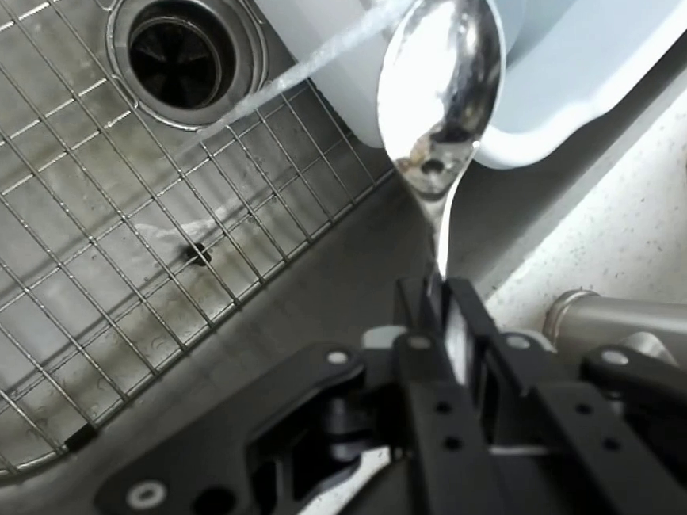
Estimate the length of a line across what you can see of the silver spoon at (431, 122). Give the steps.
Real size ≈ 3.0 cm
Edges: (377, 106), (480, 137)
Size in the image = √((480 - 377)² + (137 - 106)²) = 108 px
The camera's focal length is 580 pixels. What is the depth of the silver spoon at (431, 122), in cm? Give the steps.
Distance = focal length · real size / size in the image = 580 · 3.0 / 108 = 16.1 cm
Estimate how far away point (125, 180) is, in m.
0.433
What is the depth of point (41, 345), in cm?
40.5
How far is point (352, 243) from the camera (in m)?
0.492
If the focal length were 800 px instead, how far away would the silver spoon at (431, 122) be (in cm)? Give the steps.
Distance = focal length · real size / size in the image = 800 · 3.0 / 108 = 22.2 cm
